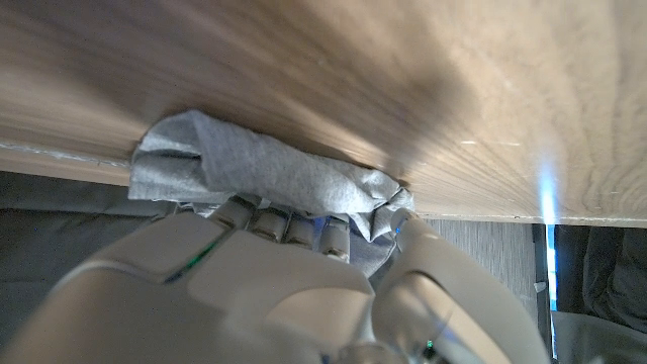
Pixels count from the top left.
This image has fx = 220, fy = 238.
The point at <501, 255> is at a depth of 1.63 meters.
